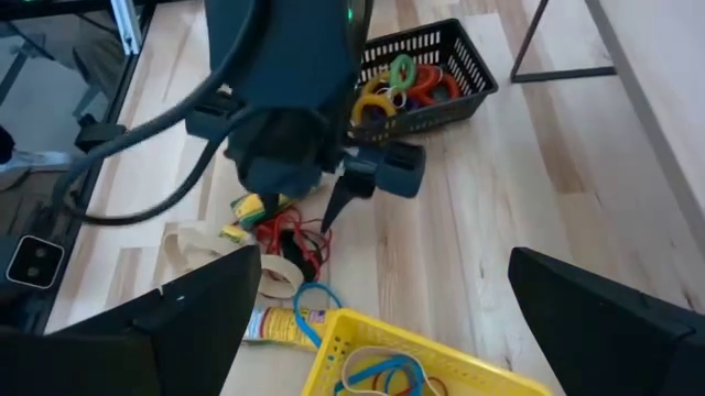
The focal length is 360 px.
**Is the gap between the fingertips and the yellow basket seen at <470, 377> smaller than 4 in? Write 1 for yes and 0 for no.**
0

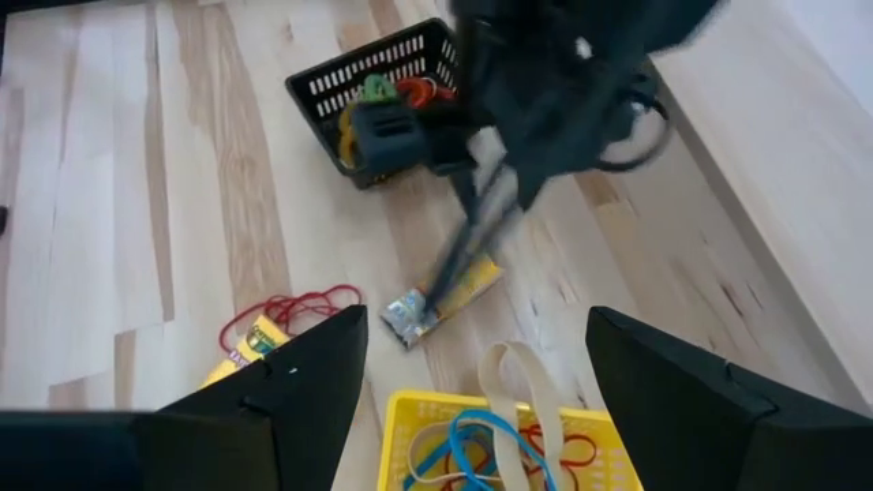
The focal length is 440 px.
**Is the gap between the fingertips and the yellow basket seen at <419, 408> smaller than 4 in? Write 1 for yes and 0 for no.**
0

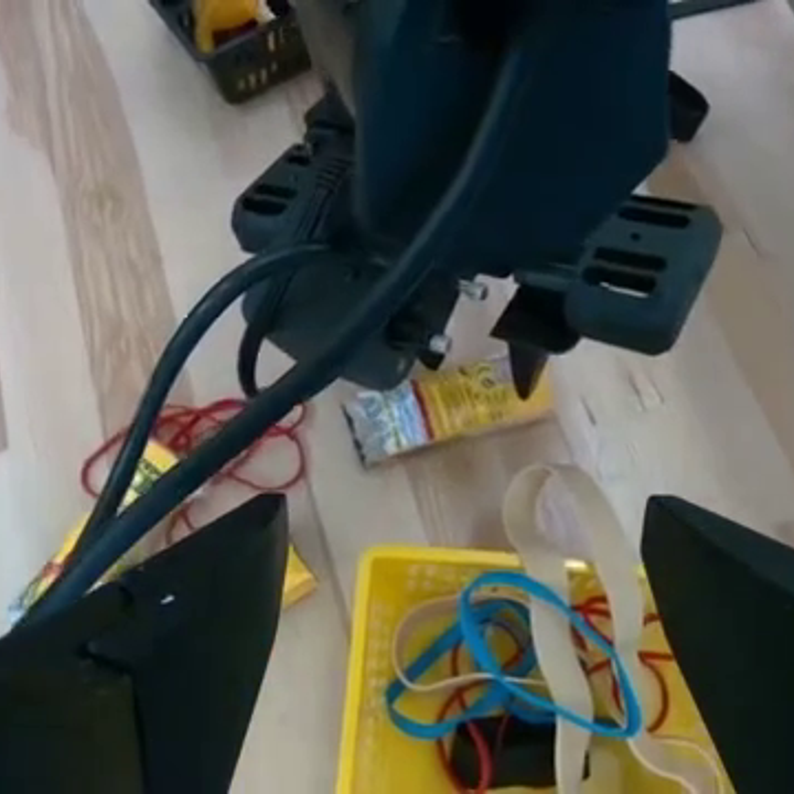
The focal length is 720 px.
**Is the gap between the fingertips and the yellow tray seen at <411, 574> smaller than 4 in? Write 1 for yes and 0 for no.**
0

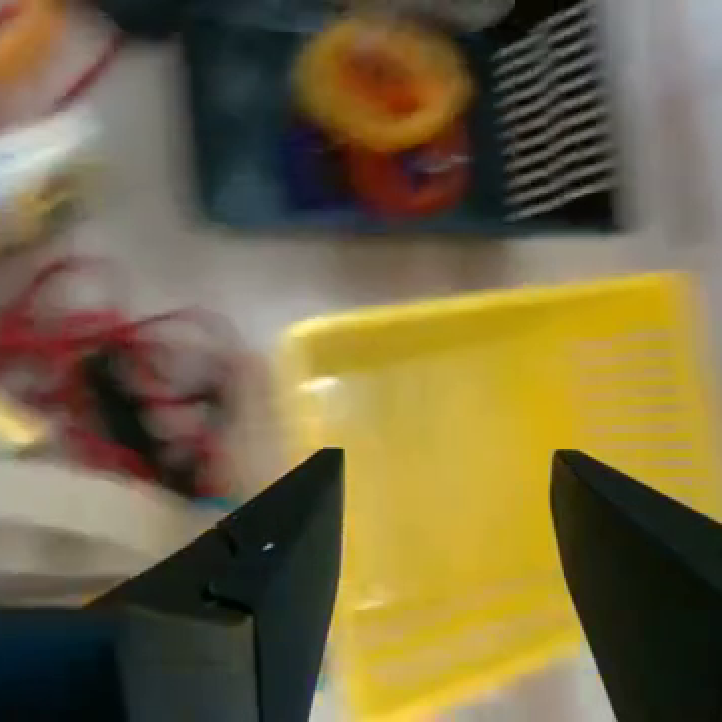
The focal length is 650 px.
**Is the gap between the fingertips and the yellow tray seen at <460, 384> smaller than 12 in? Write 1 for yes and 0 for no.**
1

